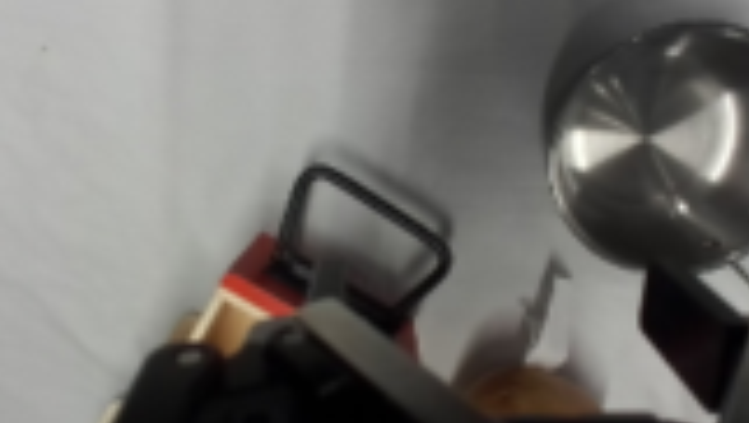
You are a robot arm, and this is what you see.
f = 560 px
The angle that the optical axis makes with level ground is 73 degrees.
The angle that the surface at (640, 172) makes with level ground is 2 degrees.
